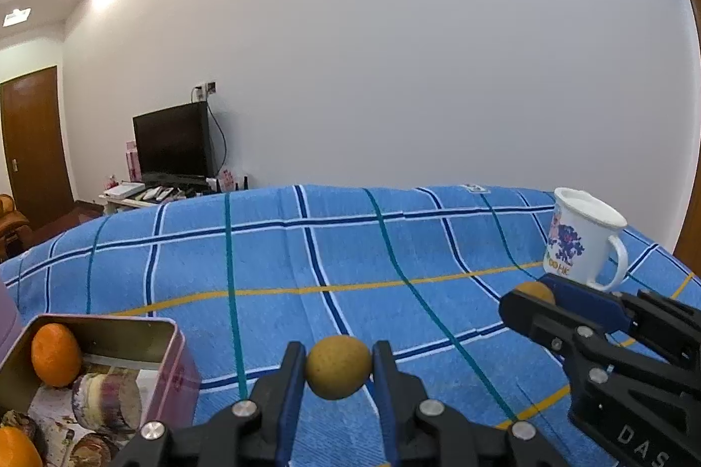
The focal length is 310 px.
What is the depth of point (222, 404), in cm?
16.9
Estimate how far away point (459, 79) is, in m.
0.959
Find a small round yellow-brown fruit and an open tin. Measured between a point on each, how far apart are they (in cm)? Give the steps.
Small round yellow-brown fruit: pixel (338, 368), depth ≈ 10.7 cm
Open tin: pixel (157, 331), depth ≈ 17.1 cm
Gap across the image ≈ 11.7 cm
Depth gap = 17.1 - 10.7 = 6.4 cm
Straight-line distance = sqrt(gap across the image^2 + depth gap^2) = sqrt(11.7^2 + 6.4^2) = 13.3 cm
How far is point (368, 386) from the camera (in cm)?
18.4
